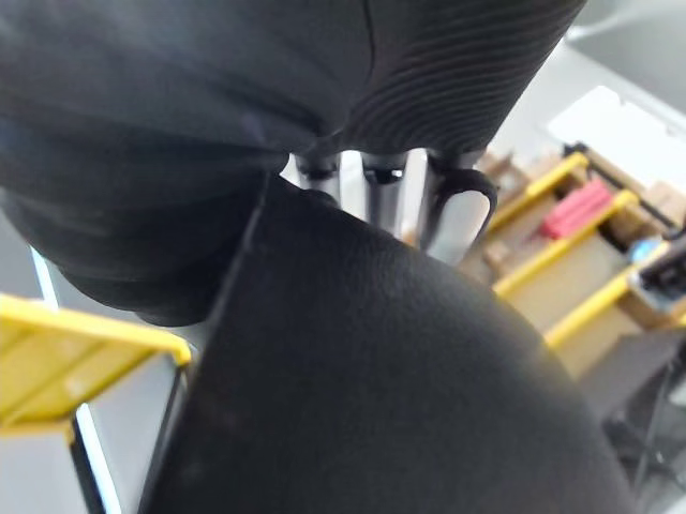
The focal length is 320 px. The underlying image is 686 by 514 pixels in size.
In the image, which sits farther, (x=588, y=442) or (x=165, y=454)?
(x=588, y=442)

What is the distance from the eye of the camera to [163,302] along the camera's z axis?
6.9cm

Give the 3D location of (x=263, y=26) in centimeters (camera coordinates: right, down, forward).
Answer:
(-0.9, -3.1, 4.0)

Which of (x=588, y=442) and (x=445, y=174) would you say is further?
(x=445, y=174)

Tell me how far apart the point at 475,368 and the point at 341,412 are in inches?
1.00

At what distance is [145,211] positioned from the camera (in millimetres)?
52

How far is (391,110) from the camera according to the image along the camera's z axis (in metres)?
0.072

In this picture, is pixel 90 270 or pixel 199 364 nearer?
pixel 199 364

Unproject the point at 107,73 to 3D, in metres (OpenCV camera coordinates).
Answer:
(-0.027, -0.024, 0.038)

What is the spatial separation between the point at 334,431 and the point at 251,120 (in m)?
0.046

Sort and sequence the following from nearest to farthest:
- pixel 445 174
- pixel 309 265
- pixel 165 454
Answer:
pixel 165 454 < pixel 309 265 < pixel 445 174

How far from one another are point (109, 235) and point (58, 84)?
2.5 centimetres

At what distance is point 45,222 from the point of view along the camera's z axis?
0.051 metres

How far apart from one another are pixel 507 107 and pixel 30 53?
8.9cm

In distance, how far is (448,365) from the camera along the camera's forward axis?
5.2cm

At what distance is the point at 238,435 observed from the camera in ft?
0.120

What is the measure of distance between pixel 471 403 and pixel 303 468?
0.027 metres

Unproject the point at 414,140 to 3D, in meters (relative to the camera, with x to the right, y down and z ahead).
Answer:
(0.020, -0.034, 0.084)

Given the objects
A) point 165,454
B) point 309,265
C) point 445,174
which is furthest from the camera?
point 445,174

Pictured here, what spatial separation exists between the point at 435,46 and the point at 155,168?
0.168 ft

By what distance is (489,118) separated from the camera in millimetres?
79

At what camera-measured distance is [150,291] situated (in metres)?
0.067

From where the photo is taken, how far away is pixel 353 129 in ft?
0.261
